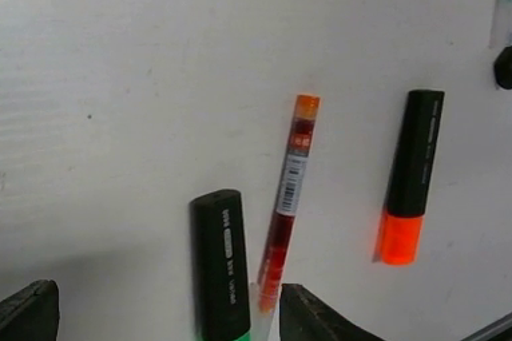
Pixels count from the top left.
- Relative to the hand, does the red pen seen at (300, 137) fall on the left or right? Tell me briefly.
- The answer is right.
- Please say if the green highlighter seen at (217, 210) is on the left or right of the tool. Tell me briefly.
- Confirmed: right.
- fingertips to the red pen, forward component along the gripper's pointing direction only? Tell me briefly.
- That'd be 4 in.
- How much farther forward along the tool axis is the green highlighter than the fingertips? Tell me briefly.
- 3 in in the pointing direction.
